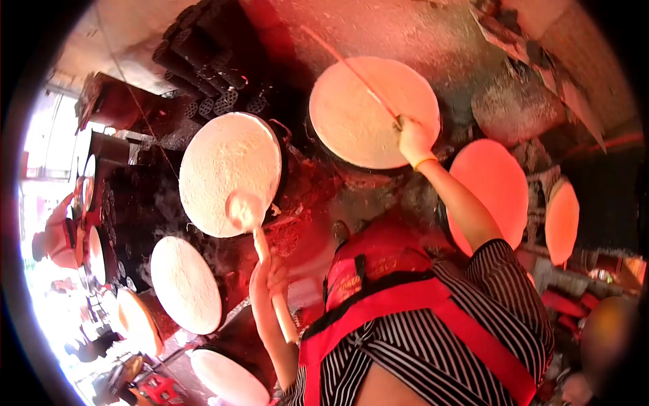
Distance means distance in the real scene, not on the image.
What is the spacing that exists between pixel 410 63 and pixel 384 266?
1097 millimetres

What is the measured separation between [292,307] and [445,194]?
4.427ft

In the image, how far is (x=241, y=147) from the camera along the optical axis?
532 mm

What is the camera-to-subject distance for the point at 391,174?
561 millimetres

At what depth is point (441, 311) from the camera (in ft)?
0.670

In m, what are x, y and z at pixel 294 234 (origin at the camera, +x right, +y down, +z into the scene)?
(-0.284, 0.174, 1.366)

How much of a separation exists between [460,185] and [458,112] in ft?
4.218

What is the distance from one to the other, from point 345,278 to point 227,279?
446 mm

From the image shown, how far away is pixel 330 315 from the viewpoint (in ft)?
0.953

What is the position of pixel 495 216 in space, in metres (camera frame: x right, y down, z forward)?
(0.480, 0.024, 0.498)

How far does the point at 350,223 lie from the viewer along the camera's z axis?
1397mm

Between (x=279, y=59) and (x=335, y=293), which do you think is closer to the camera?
(x=335, y=293)

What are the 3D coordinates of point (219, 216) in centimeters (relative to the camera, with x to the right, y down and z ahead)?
(-34.3, 2.4, 53.7)

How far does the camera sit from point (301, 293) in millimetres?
1397

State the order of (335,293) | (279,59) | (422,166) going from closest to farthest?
(422,166), (335,293), (279,59)

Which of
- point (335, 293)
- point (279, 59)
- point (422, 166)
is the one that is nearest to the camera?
point (422, 166)

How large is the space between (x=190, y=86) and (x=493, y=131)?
1.535 m

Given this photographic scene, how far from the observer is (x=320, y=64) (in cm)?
107.8

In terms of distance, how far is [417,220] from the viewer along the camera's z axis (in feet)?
2.575

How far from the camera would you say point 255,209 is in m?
0.418

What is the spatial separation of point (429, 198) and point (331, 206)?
0.790 meters

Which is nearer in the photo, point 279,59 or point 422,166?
point 422,166
